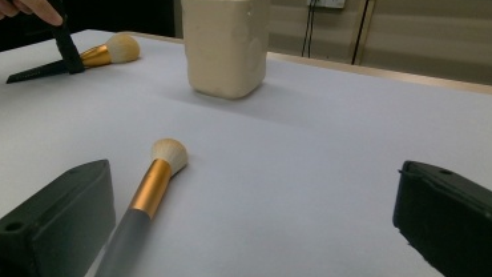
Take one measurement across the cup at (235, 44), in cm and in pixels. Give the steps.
True span ≈ 9.3 cm
Edges: (185, 44), (266, 44)
Span in pixels = 266 - 185 = 81 px
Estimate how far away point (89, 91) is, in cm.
37.3
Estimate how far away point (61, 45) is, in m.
0.39
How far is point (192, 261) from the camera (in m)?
0.17
